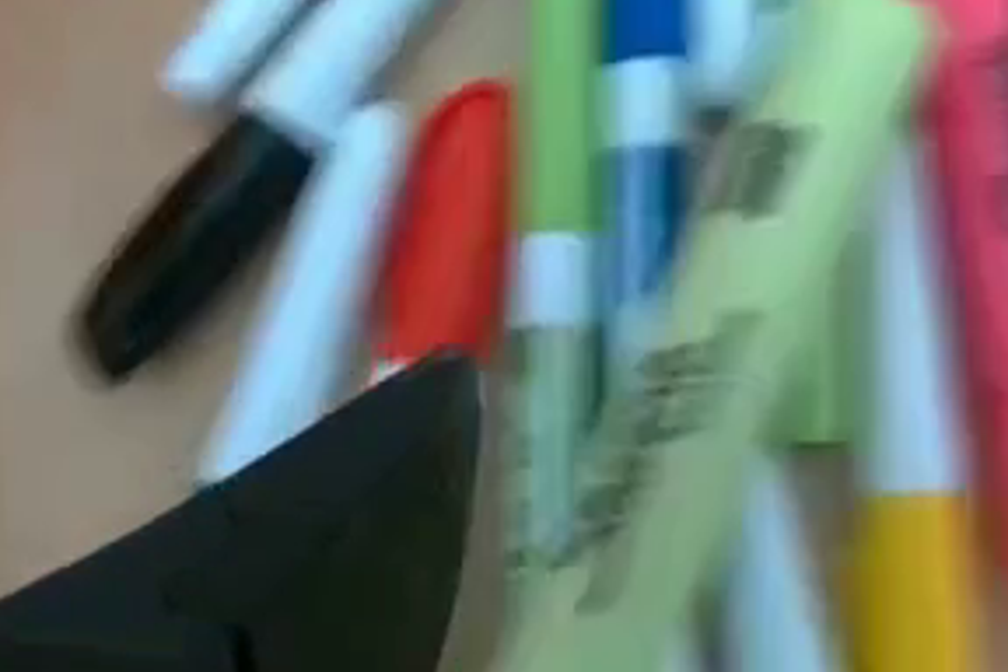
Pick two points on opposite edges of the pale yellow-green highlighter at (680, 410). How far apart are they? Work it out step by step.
Actual size ≈ 1.9 cm
Edges: (624, 385), (771, 451)
Size in the image = √((771 - 624)² + (451 - 385)²) = 161 px
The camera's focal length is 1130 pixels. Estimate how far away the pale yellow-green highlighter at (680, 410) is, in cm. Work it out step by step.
Depth = focal length × actual size / size in the image = 1130 × 1.9 / 161 = 13.3 cm
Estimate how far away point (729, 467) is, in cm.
12.6
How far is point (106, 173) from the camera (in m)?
0.151
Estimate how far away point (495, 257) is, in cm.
14.6
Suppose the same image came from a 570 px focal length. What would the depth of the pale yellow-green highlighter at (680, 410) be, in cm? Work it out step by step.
Depth = focal length × actual size / size in the image = 570 × 1.9 / 161 = 6.7 cm
